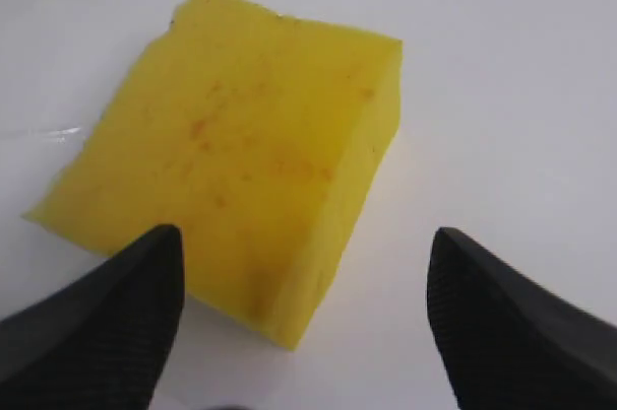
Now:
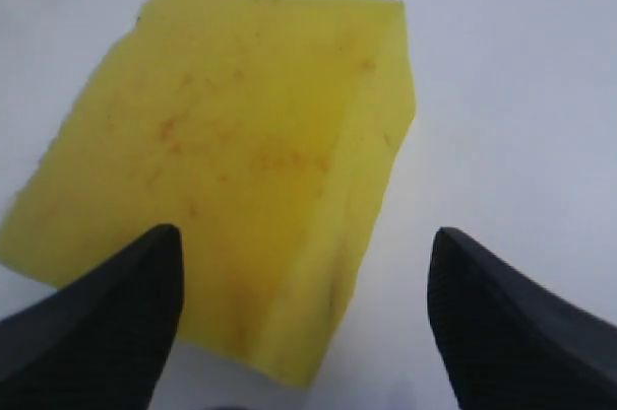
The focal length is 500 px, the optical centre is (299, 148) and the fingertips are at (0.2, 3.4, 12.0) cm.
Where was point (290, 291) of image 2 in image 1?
[296, 276]
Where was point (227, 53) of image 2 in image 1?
[251, 68]
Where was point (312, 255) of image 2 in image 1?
[315, 247]
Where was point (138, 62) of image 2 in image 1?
[172, 67]
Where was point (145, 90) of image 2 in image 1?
[179, 94]
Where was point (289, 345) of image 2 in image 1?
[288, 317]
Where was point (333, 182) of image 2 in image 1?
[334, 189]
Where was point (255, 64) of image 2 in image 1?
[275, 81]
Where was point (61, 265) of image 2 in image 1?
[102, 237]
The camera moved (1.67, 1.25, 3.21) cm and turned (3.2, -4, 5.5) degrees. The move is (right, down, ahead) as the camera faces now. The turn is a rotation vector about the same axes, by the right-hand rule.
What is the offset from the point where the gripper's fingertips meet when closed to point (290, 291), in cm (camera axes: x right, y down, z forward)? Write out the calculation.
Same point in image 1: (296, 276)
Lens distortion: small
With the camera's turn undone = (296, 276) rotated by (-3.2, 4, -5.5) degrees = (345, 305)
Shift in x = 345 - 290 = 55 px
Pixels from centre = 345 - 299 = 46 px
Depth = (focal length * move right - pixels from centre * move ahead) / shift = (500 * 1.67 - 46 * 3.21) / 55 = (835 - 147.66) / 55 = 687.34 / 55 = 12.5 cm
Right of the camera = (x - centre x) * depth / focal length = (290 - 299) * 12.5 / 500 = -0.2 cm
Down from the camera = (y - centre y) * depth / focal length = (291 - 148) * 12.5 / 500 = 3.6 cm
Offset = (right, down, depth) - fingertips = (-0.2, 3.6, 12.5) - (0.2, 3.4, 12.0) = (-0.4, 0.2, 0.5) cm
Would the fingertips close on that exact spot? yes
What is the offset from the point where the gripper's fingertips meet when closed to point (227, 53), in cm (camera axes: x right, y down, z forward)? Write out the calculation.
Same point in image 1: (251, 68)
Lens distortion: small
With the camera's turn undone = (251, 68) rotated by (-3.2, 4, -5.5) degrees = (280, 100)
Shift in x = 280 - 227 = 53 px
Pixels from centre = 280 - 299 = -19 px
Depth = (focal length * move right - pixels from centre * move ahead) / shift = (500 * 1.67 - (-19) * 3.21) / 53 = (835 - (-60.99)) / 53 = 895.99 / 53 = 16.9 cm
Right of the camera = (x - centre x) * depth / focal length = (227 - 299) * 16.9 / 500 = -2.4 cm
Down from the camera = (y - centre y) * depth / focal length = (53 - 148) * 16.9 / 500 = -3.2 cm
Offset = (right, down, depth) - fingertips = (-2.4, -3.2, 16.9) - (0.2, 3.4, 12.0) = (-2.6, -6.6, 4.9) cm
Would the fingertips close on that exact spot? no
